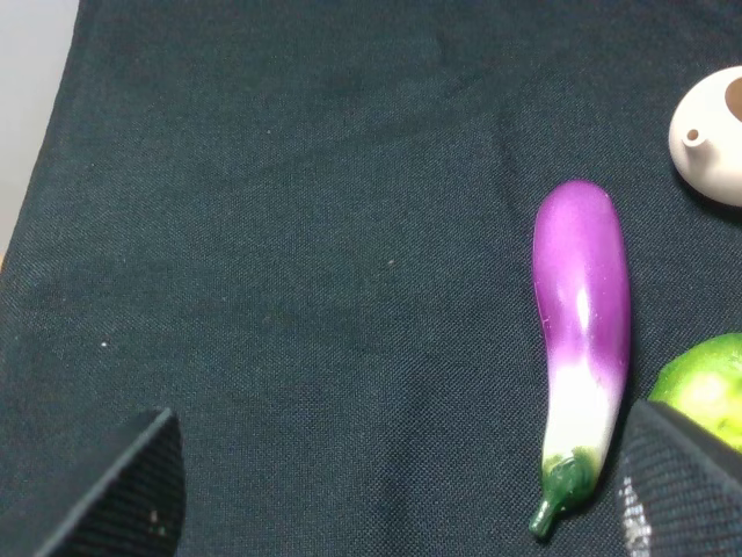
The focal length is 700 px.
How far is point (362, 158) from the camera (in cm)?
46.4
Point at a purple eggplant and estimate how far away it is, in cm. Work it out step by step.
Location: (581, 273)
Endpoints: (579, 505), (582, 181)
Size in the image = √((582 − 579)² + (505 − 181)²) = 324 px
Physical size ≈ 17.8 cm
Distance = focal length × physical size / size in the image = 700 × 17.8 / 324 = 38.5 cm
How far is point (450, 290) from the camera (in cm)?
41.0
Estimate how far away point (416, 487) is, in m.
0.351
